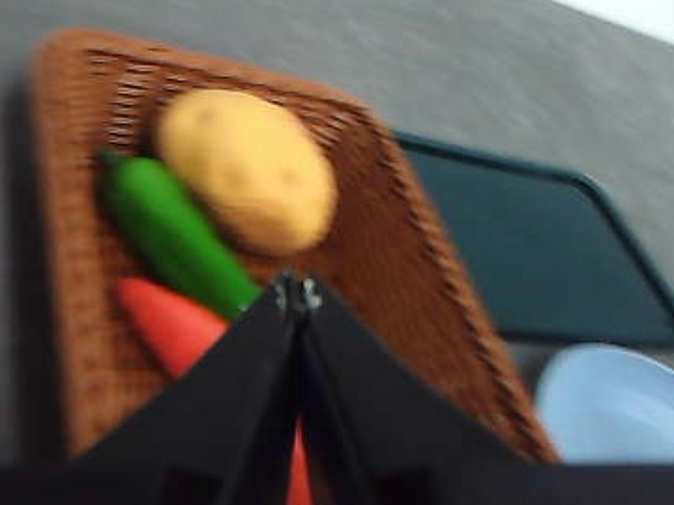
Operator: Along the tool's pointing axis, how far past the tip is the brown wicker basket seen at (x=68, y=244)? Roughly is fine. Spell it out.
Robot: Sixteen centimetres.
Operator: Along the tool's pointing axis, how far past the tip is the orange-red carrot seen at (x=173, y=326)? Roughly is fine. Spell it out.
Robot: Eighteen centimetres.
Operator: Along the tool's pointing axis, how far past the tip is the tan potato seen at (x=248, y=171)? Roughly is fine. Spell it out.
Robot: Twenty-five centimetres.
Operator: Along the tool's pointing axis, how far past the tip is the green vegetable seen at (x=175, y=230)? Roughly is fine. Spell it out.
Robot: Twenty-two centimetres.
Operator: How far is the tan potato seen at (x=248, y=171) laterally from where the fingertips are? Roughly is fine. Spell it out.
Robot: Left: two centimetres.
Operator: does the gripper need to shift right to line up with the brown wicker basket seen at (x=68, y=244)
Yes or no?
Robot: No.
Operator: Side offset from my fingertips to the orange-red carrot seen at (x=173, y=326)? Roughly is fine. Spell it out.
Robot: Left: five centimetres.
